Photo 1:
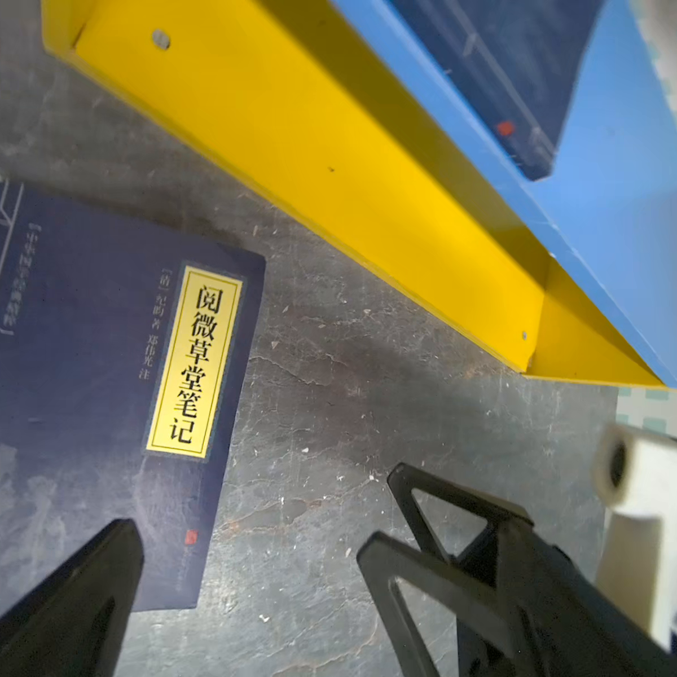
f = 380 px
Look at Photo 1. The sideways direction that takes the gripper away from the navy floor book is right.
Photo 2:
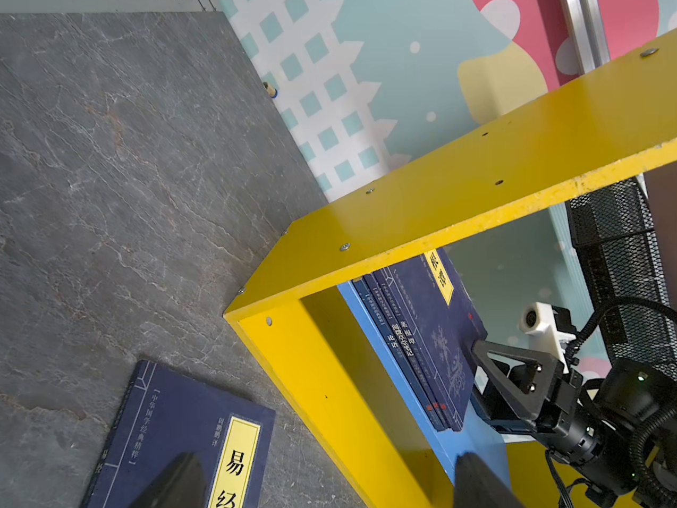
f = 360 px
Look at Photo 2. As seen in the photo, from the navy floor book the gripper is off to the right.
